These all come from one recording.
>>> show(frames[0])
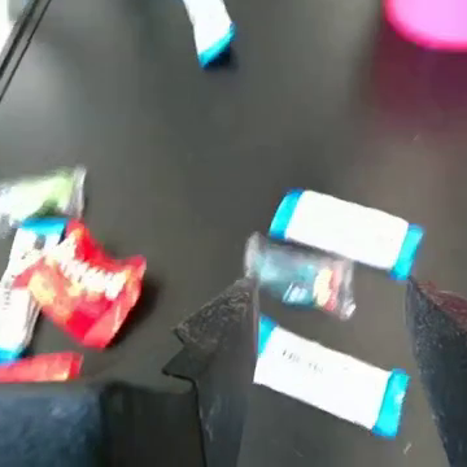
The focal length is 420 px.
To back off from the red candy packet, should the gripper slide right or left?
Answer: right
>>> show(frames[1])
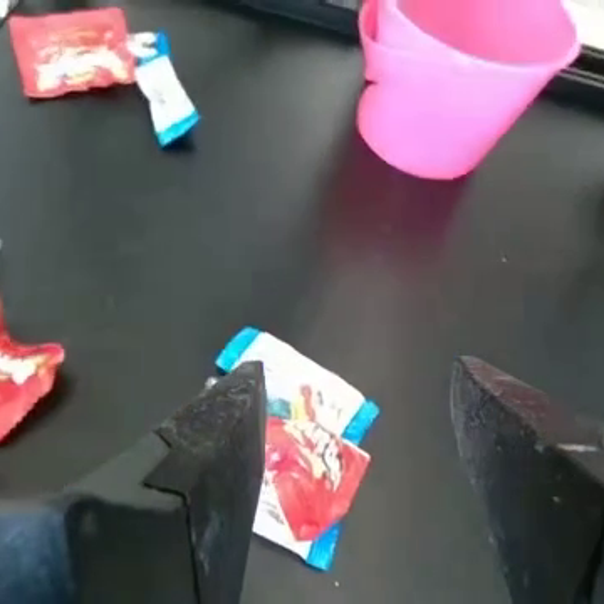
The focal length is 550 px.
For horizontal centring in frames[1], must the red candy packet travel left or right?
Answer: right
